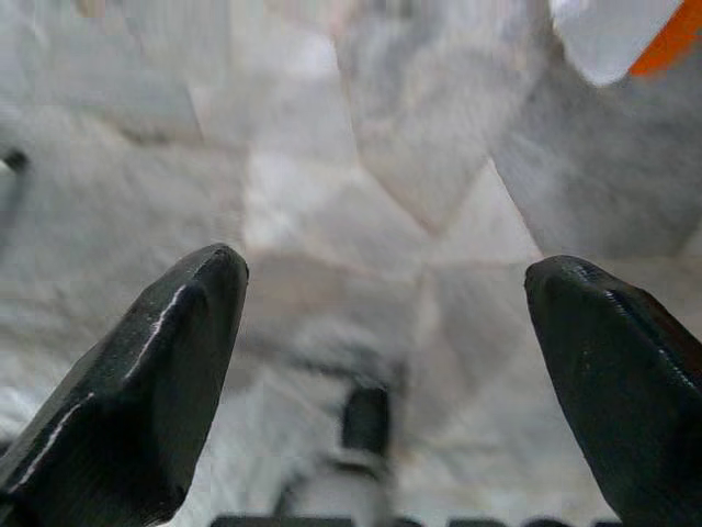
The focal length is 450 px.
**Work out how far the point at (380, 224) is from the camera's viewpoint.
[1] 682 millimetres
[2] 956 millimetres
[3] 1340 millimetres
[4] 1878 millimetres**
1

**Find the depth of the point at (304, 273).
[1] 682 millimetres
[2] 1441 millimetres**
1

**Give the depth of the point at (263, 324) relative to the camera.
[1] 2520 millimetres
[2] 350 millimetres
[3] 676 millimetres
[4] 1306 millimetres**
3

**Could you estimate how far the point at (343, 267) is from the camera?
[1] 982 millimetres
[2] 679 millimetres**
2

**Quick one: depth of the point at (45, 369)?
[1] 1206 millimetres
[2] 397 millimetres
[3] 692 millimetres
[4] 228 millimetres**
3

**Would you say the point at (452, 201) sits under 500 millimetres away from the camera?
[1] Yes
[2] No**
2

